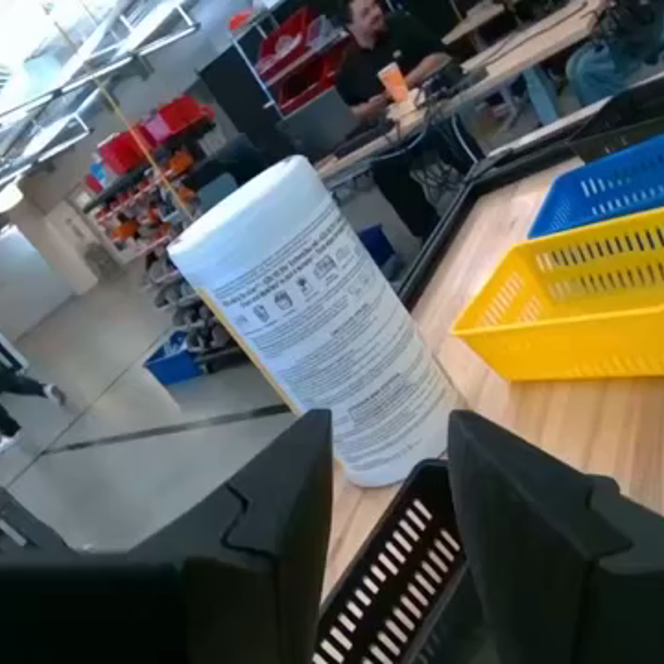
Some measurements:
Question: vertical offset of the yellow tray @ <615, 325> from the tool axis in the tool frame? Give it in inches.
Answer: down 2.0 in

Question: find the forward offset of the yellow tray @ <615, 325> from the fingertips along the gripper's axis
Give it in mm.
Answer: 216 mm

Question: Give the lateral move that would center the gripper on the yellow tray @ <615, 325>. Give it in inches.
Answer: right 5.6 in

